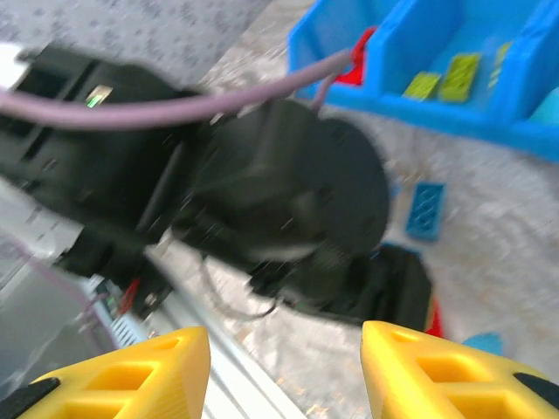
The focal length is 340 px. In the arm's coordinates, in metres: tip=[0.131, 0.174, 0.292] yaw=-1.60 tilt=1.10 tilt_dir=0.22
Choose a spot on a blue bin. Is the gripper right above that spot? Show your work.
Blue bin: at (454, 111)
Where the gripper would land: (418, 407)
Offset right in the picture ~ 0.109 m
Offset up in the picture ~ 0.276 m
Picture right, in the arm's axes = (cos(yaw), sin(yaw)) = (cos(-1.60), sin(-1.60)) = (-0.029, -1.000)
Picture up, in the arm's axes = (-sin(yaw), cos(yaw)) = (1.000, -0.029)
Move = offset right * picture right + offset up * picture up = 0.109 * (-0.029, -1.000) + 0.276 * (1.000, -0.029) = (0.273, -0.117) m
New position = tip + move = (0.131, 0.174) + (0.273, -0.117) = (0.404, 0.057) m
Length of the move = sqrt(0.273**2 + (-0.117)**2) = 0.297 m
Lined up (within 0.02 m)? 0.297 >= 0.02, so no
